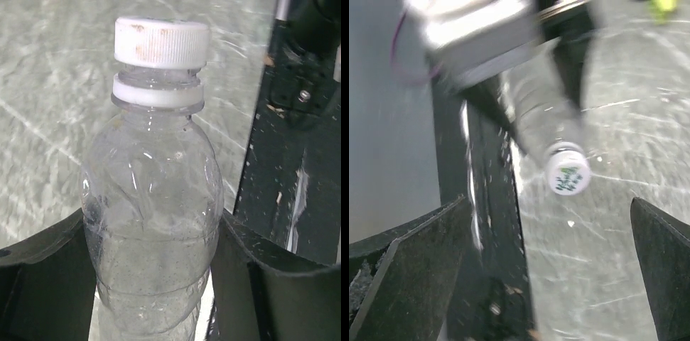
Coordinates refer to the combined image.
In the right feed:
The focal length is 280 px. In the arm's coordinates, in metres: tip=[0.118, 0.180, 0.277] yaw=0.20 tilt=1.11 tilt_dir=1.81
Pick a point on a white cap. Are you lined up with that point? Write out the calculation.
White cap: at (568, 173)
Where the gripper would land if lowered vertically: (573, 223)
Gap right in the image: about 0.008 m
Gap up in the image: about 0.023 m
Image right, in the arm's axes = (cos(yaw), sin(yaw)) = (cos(0.20), sin(0.20)) = (0.980, 0.199)
Image up, in the arm's axes = (-sin(yaw), cos(yaw)) = (-0.199, 0.980)
Move = gap right * image right + gap up * image up = 0.008 * (0.980, 0.199) + 0.023 * (-0.199, 0.980) = (0.003, 0.024) m
Target = tip + move = (0.118, 0.180) + (0.003, 0.024) = (0.121, 0.204) m
Distance to move = sqrt(0.003^2 + 0.024^2) = 0.024 m
Lined up (within 0.02 m)? 0.024 >= 0.02, so no
